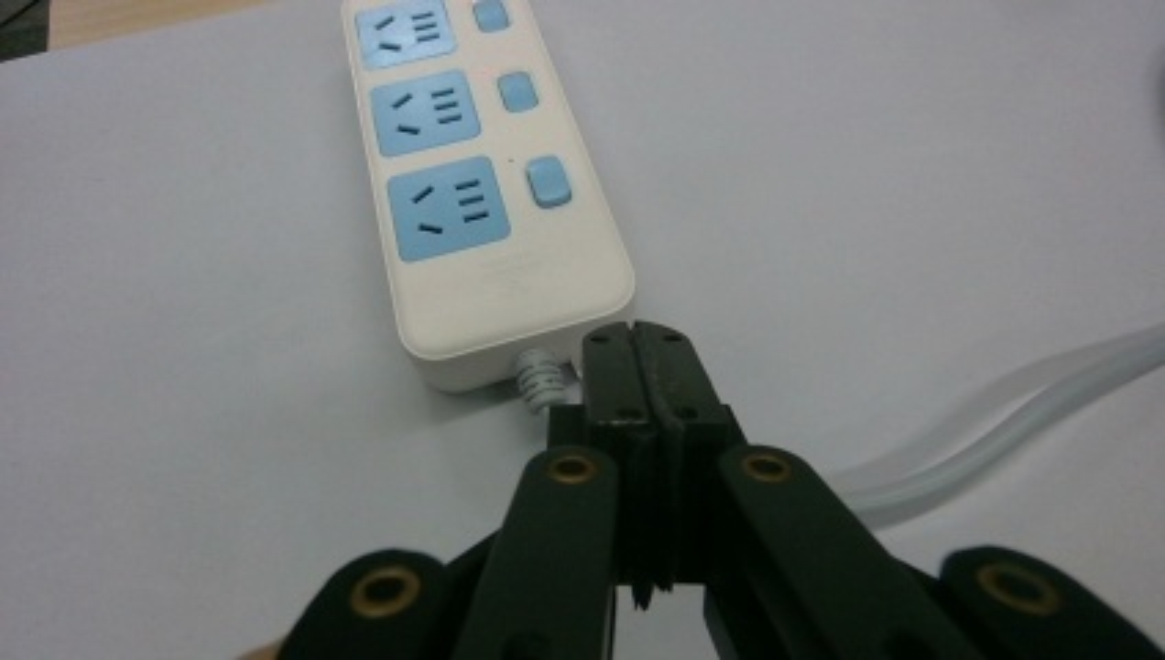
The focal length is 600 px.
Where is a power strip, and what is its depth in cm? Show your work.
Location: (512, 276)
Edges: (377, 200), (590, 161)
Span in pixels = √((590 - 377)² + (200 - 161)²) = 217 px
Actual span ≈ 6.9 cm
Depth = focal length · actual span / span in pixels = 600 · 6.9 / 217 = 19.1 cm
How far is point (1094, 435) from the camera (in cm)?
18.2
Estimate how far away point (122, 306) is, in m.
0.206
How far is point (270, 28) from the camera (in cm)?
26.7
